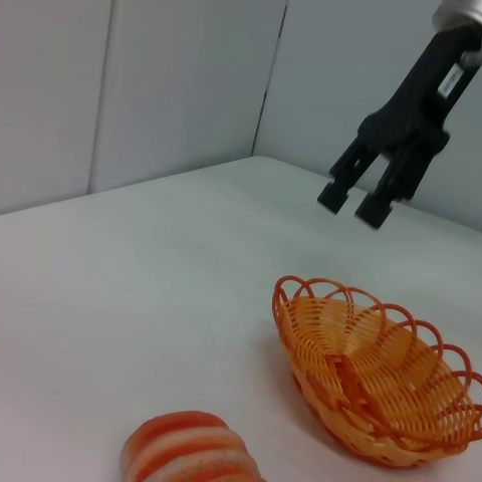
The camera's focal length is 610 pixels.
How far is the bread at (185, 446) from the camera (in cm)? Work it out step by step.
True span ≈ 5.5 cm
Endpoints: (124, 446), (245, 446)
Apparent span = 245 − 124 = 121 px
Distance = focal length × true span / apparent span = 610 × 5.5 / 121 = 27.7 cm
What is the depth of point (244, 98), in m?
0.855
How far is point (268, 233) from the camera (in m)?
0.641
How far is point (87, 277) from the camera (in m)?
0.464
